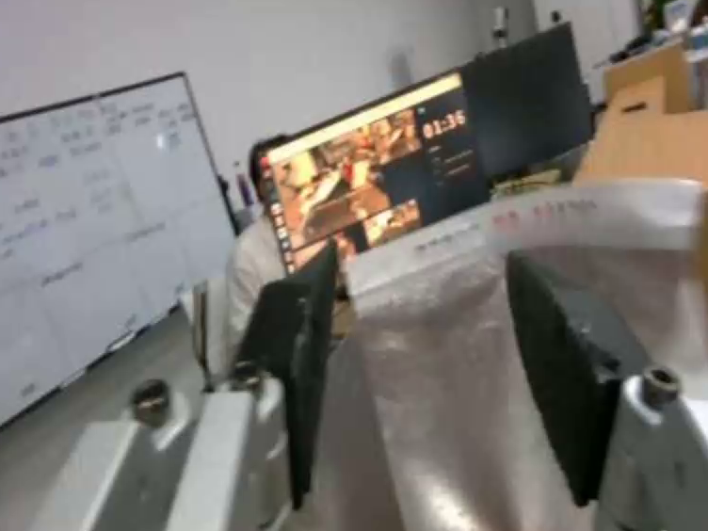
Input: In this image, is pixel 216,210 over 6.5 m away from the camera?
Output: no
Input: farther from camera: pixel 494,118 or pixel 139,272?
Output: pixel 139,272
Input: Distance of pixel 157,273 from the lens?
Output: 2.79 m
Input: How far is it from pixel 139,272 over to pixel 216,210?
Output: 0.63 m
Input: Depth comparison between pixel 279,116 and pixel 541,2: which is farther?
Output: pixel 541,2
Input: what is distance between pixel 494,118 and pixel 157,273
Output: 2.04 m
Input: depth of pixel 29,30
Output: 2.45 m
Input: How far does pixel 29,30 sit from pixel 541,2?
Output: 5.41 m
